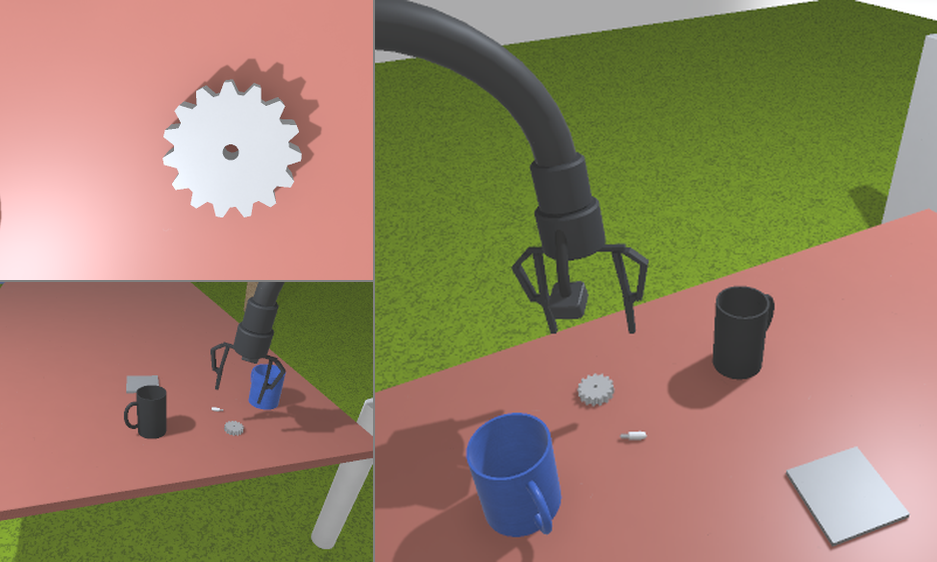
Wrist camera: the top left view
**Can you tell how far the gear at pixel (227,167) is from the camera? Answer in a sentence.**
The gear at pixel (227,167) is at a depth of 17.5 cm.

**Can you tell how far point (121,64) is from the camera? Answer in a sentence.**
Point (121,64) is at a depth of 18.7 cm.

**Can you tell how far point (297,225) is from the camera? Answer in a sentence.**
Point (297,225) is at a depth of 19.0 cm.

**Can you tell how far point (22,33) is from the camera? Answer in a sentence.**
Point (22,33) is at a depth of 19.0 cm.

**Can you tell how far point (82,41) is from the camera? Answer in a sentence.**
Point (82,41) is at a depth of 18.8 cm.

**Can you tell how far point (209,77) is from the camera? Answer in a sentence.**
Point (209,77) is at a depth of 18.4 cm.

